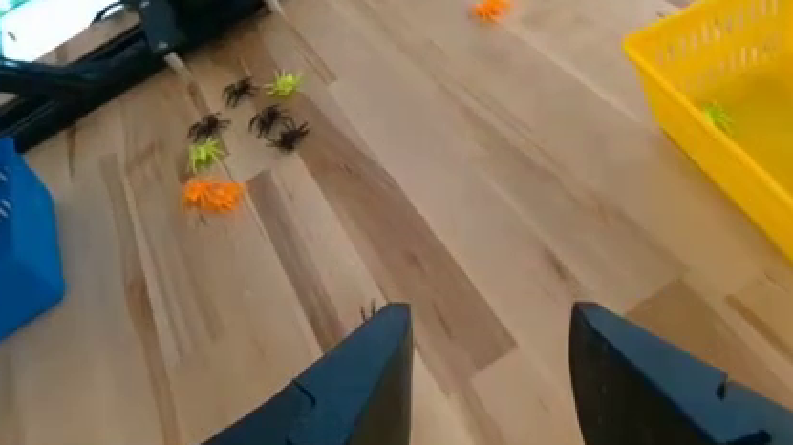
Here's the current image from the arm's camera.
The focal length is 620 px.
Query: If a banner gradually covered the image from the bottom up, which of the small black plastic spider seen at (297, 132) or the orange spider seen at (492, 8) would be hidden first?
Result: The small black plastic spider.
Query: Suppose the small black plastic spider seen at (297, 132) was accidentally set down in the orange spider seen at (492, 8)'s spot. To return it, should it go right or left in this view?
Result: Left.
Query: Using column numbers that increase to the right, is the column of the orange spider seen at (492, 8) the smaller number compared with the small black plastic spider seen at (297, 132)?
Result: No.
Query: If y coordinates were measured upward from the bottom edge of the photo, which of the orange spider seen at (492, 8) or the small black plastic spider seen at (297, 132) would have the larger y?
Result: The orange spider.
